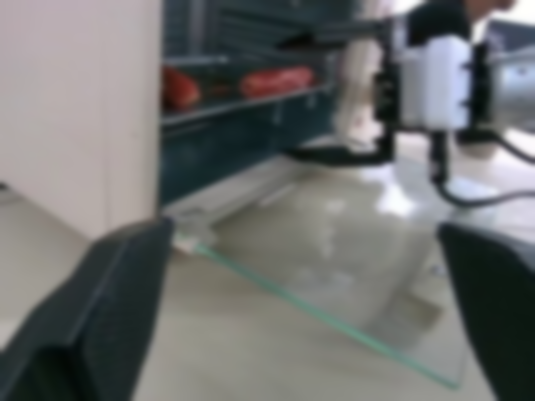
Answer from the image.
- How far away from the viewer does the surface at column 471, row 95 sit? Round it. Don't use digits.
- twenty-five centimetres
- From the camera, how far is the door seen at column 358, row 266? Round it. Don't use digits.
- twenty-seven centimetres
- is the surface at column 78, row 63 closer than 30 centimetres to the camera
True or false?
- true
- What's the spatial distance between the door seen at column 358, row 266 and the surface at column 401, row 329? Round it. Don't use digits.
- six centimetres
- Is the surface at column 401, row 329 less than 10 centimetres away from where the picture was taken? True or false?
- false
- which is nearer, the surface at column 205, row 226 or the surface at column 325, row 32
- the surface at column 205, row 226
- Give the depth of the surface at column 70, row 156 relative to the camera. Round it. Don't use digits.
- twenty-two centimetres
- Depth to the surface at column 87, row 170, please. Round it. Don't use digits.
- twenty-two centimetres
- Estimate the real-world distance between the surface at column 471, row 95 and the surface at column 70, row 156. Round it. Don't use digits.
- twenty-five centimetres
